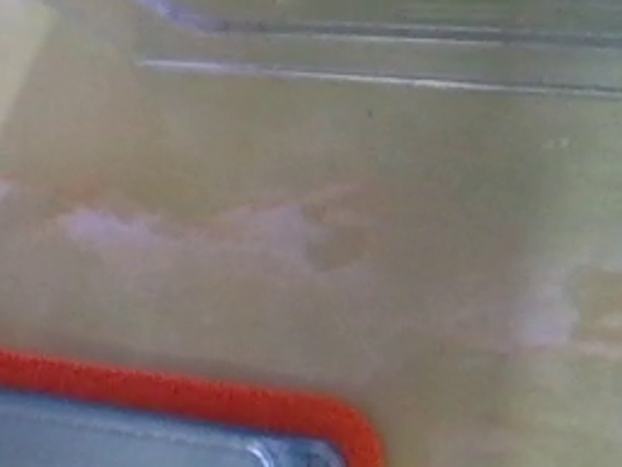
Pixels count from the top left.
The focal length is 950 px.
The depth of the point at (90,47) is 0.121 meters.
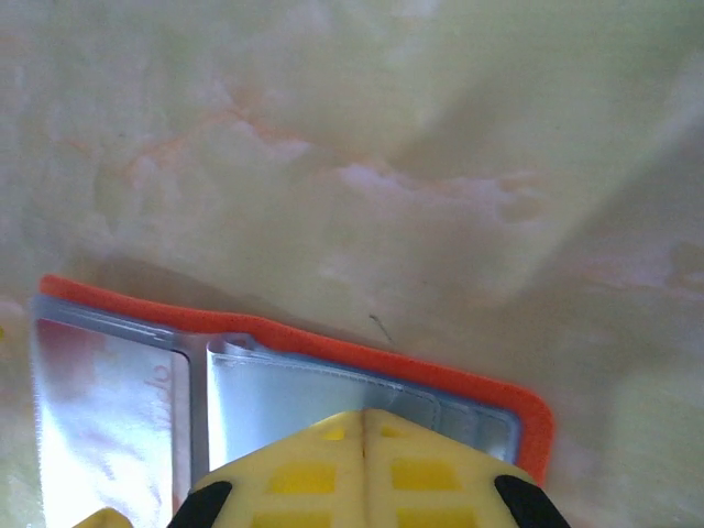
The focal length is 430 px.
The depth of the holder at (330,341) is 0.101 meters.
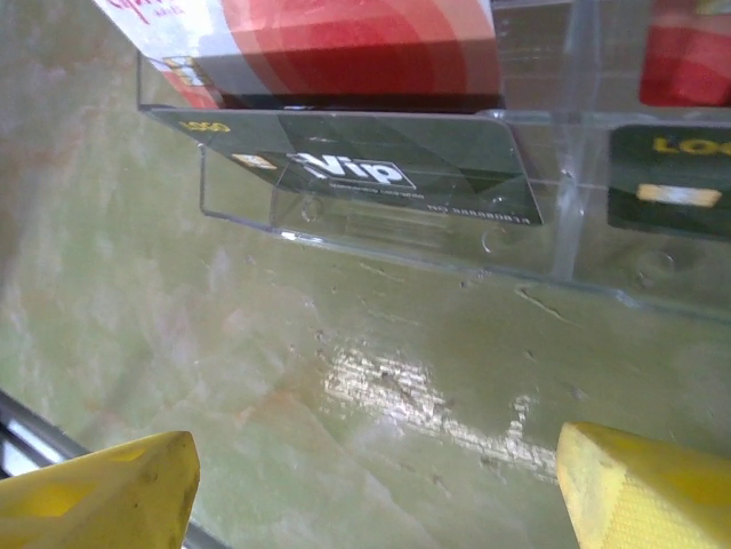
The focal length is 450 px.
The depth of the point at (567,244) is 0.111 meters.
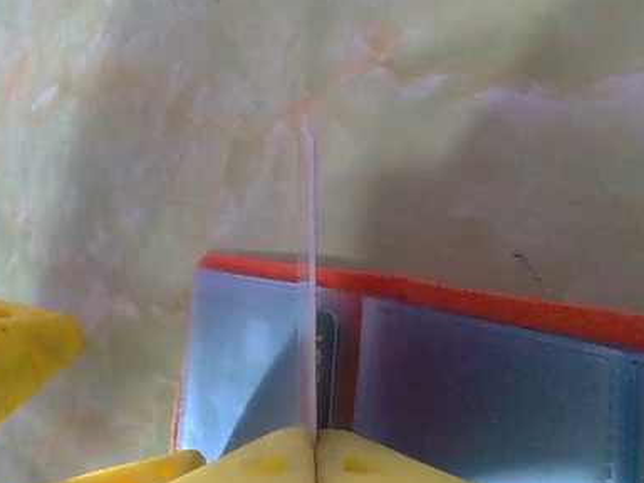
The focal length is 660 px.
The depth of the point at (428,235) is 0.137 meters.
